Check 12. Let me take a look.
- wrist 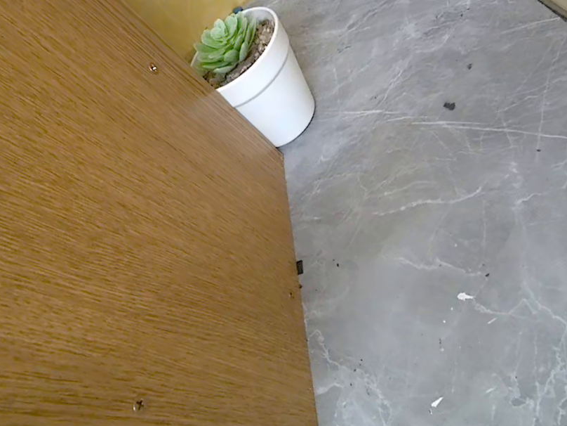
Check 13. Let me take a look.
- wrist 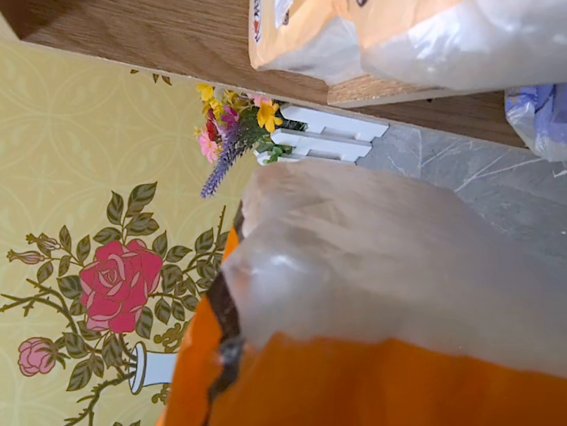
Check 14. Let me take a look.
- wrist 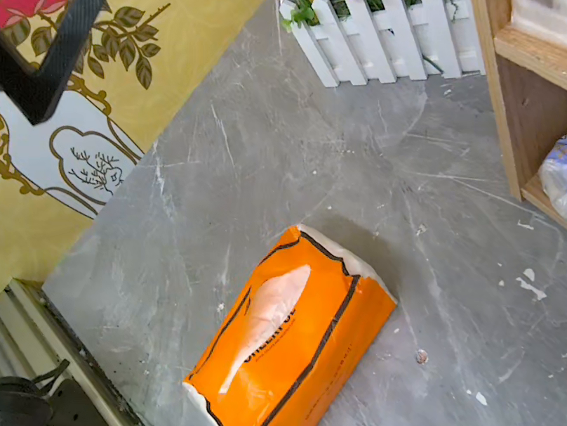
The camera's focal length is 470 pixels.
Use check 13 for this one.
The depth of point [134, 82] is 30.4 inches.
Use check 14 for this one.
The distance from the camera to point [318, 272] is 14.0 inches.
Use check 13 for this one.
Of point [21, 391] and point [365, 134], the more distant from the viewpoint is point [21, 391].
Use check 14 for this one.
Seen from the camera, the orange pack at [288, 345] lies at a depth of 13.2 inches.
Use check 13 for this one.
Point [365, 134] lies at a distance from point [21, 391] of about 21.4 inches.
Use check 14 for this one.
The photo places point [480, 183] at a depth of 15.9 inches.
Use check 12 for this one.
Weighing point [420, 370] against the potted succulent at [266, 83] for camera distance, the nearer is point [420, 370].
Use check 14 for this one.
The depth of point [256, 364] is 13.2 inches.
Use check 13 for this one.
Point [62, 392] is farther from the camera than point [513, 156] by 13.0 inches.
